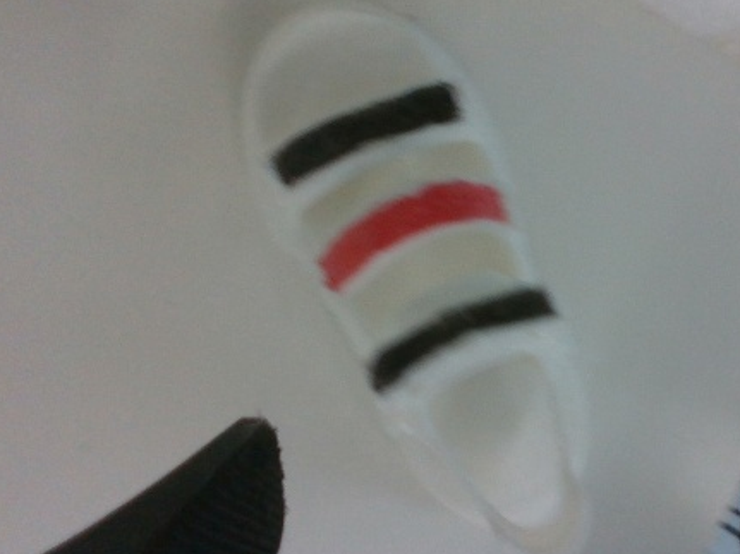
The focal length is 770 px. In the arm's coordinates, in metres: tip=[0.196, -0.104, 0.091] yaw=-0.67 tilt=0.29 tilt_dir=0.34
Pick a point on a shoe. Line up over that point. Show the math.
Shoe: at (419, 289)
Going straight down, the gripper lands at: (462, 395)
Gap right in the picture ≈ -0.009 m
Gap up in the picture ≈ 0.024 m
Picture right, in the arm's axes = (cos(yaw), sin(yaw)) = (cos(-0.67), sin(-0.67)) = (0.784, -0.621)
Picture up, in the arm's axes = (-sin(yaw), cos(yaw)) = (0.621, 0.784)
Move = gap right × picture right + gap up × picture up = -0.009 × (0.784, -0.621) + 0.024 × (0.621, 0.784) = (0.008, 0.024) m
Goal = tip + move = (0.196, -0.104) + (0.008, 0.024) = (0.204, -0.080) m
Length of the move = √(0.008² + 0.024²) = 0.025 m
Lined up already (within 0.02 m)? 0.025 ≥ 0.02, so no
